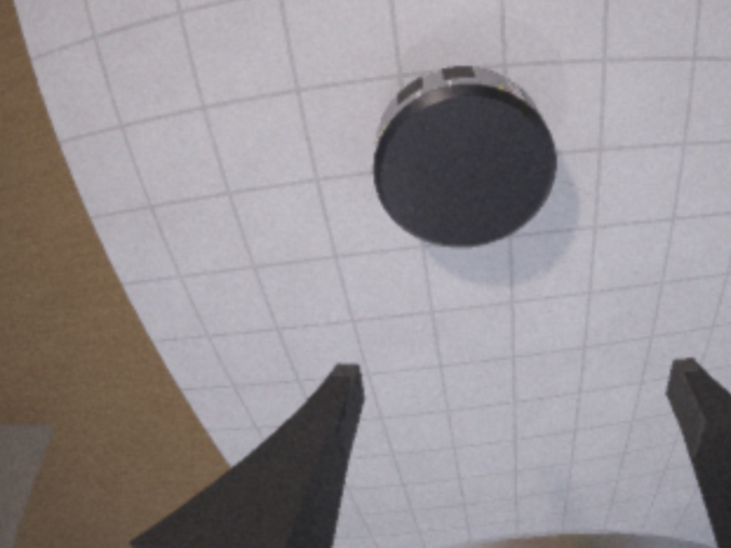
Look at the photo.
### Please report the distance between the lens and the can at (464, 158).
A: 24.0 cm
B: 39.4 cm
A

### From the camera's point of view, is the spot at pixel (487, 535) or the spot at pixel (363, 292) farther away?
A: the spot at pixel (363, 292)
B: the spot at pixel (487, 535)
B

### Give the depth of the spot at pixel (544, 405) relative to the camera.
A: 39.7 cm
B: 15.6 cm
C: 24.9 cm
A

